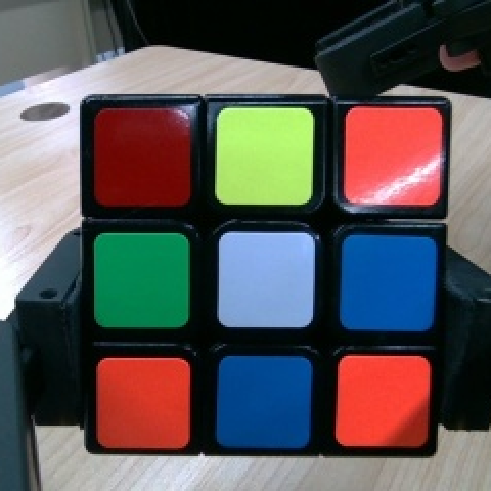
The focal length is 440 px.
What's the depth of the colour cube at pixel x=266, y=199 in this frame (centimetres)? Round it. 7 cm.
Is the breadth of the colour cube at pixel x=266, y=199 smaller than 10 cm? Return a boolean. True
